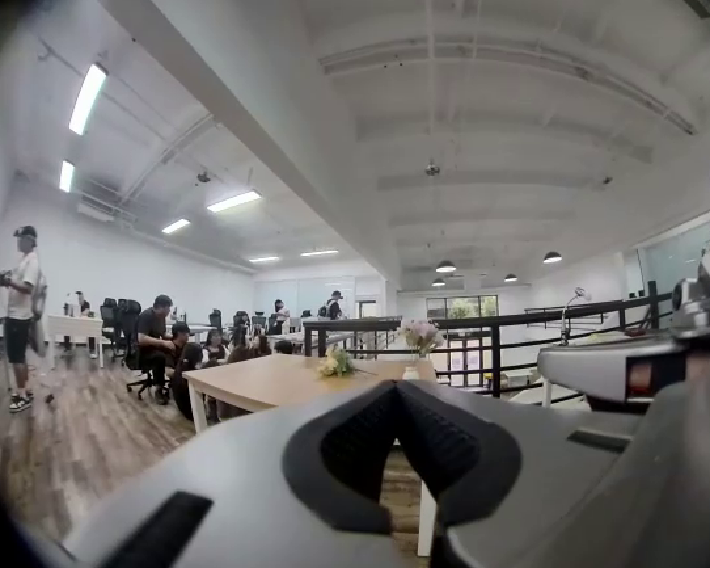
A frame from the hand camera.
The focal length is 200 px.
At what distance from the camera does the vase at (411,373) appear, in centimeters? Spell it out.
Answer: Sixty-three centimetres
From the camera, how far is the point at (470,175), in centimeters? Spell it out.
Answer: Three hundred three centimetres
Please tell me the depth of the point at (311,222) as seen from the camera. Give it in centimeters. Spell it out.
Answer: Five hundred sixteen centimetres
